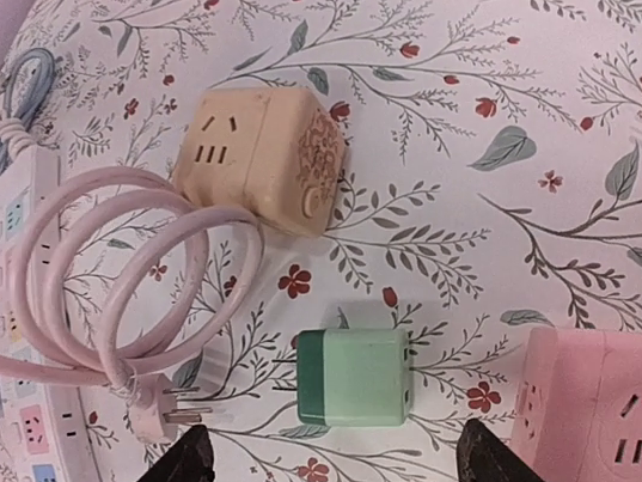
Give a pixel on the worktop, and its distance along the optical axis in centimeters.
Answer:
(519, 237), 16.7 centimeters

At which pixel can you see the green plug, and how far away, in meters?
[352, 377], 0.156 meters

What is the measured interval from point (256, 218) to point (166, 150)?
0.130 m

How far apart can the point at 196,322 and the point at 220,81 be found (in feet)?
0.503

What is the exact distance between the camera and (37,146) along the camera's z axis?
28.2 centimetres

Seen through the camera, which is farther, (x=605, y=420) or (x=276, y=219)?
(x=276, y=219)

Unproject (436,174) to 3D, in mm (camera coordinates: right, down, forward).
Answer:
(55, -32, 187)

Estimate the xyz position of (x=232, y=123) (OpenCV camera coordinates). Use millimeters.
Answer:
(-37, -49, 164)

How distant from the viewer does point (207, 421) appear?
0.664 feet

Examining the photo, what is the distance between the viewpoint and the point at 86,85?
0.316 m

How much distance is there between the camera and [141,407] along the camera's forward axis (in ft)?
0.533

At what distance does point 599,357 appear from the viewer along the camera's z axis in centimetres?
9.7

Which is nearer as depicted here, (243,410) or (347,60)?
(243,410)

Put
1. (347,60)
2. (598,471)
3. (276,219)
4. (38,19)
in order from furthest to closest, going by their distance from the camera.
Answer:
1. (38,19)
2. (347,60)
3. (276,219)
4. (598,471)

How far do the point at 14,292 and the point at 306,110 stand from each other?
132 mm

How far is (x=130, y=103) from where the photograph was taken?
11.07 inches

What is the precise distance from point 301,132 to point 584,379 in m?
0.133

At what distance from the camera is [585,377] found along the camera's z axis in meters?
0.098

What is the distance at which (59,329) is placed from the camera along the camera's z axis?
12.6cm
